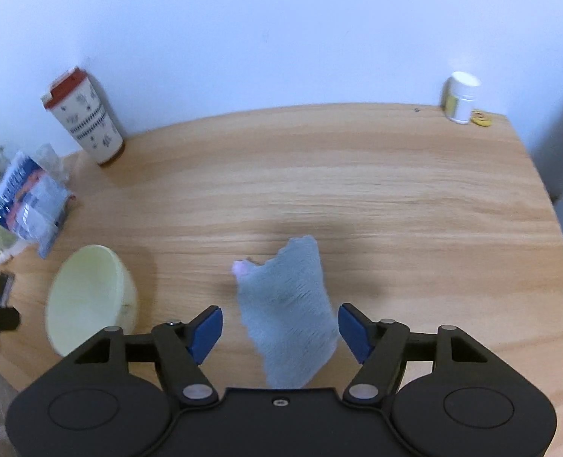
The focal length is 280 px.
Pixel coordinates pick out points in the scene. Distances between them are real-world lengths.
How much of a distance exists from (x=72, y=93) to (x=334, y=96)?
39.8 centimetres

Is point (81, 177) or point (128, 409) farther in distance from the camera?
point (81, 177)

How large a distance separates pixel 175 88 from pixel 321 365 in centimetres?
42.7

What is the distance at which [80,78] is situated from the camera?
0.306 metres

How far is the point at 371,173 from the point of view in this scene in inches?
12.23

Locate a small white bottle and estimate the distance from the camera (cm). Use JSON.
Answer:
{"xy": [460, 97], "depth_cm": 29.7}

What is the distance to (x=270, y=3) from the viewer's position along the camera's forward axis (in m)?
0.270

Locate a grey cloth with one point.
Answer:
(288, 309)

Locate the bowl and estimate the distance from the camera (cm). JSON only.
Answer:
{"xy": [89, 298], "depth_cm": 24.2}

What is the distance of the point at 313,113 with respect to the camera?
38.9cm

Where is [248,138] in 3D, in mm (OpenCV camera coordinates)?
(-45, -127, 383)

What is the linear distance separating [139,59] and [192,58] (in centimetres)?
8.8

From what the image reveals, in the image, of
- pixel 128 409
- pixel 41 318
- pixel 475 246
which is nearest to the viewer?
pixel 128 409

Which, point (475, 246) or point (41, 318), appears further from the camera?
point (41, 318)

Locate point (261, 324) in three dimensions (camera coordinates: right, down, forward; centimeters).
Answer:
(-1.7, 8.2, 23.3)

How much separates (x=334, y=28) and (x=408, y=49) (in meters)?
0.103

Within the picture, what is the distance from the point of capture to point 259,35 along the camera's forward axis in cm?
31.1

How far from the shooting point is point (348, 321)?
0.115 m

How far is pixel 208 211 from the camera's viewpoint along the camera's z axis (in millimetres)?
324

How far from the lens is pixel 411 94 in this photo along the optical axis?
35.8 cm
